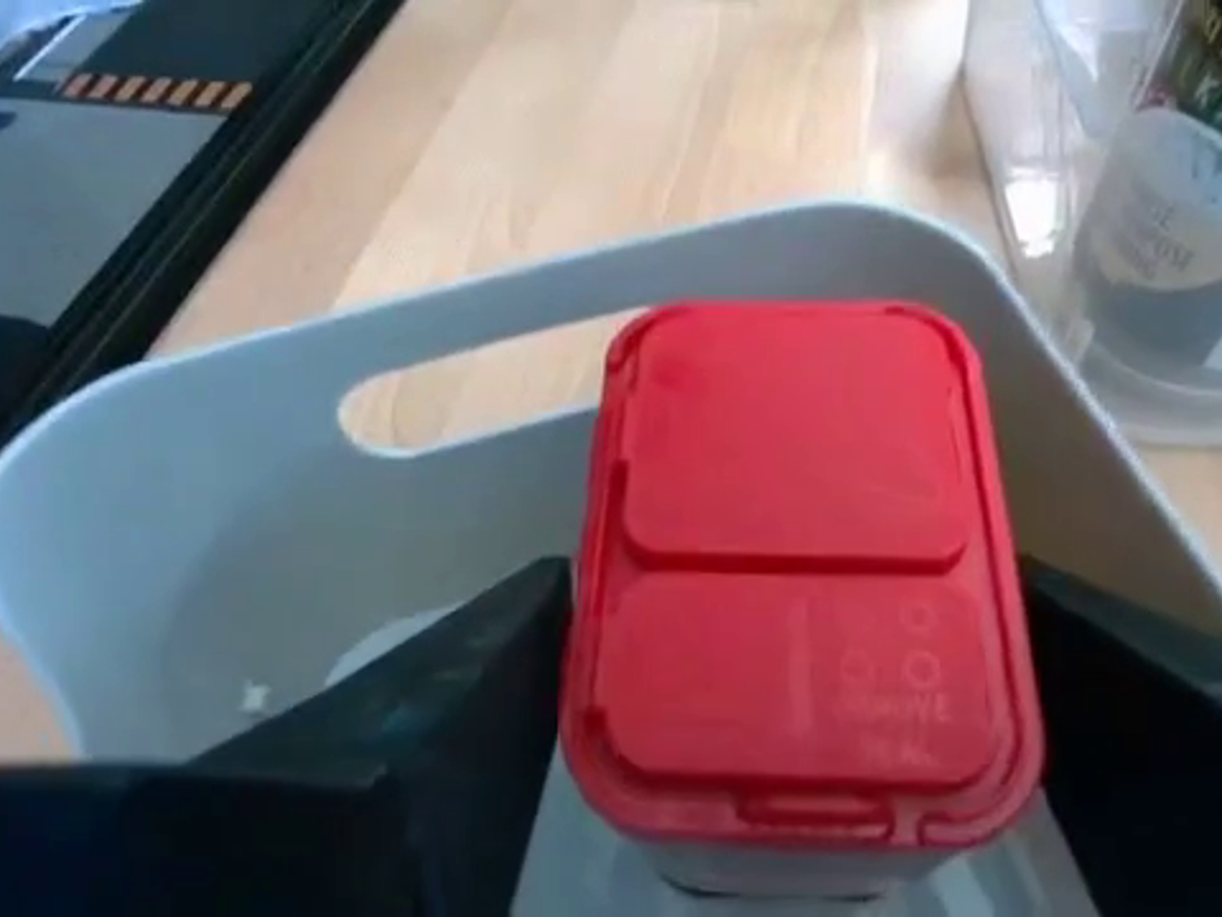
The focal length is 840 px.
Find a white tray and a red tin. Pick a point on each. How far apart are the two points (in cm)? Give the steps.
White tray: pixel (143, 485), depth ≈ 11.9 cm
Red tin: pixel (795, 599), depth ≈ 8.2 cm
Gap across the image ≈ 9.0 cm
Depth gap = 11.9 - 8.2 = 3.7 cm
Straight-line distance = √(gap across the image² + depth gap²) = √(9.0² + 3.7²) = 9.7 cm
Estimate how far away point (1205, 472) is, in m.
0.194
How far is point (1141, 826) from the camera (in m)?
0.076
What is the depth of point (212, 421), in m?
0.122
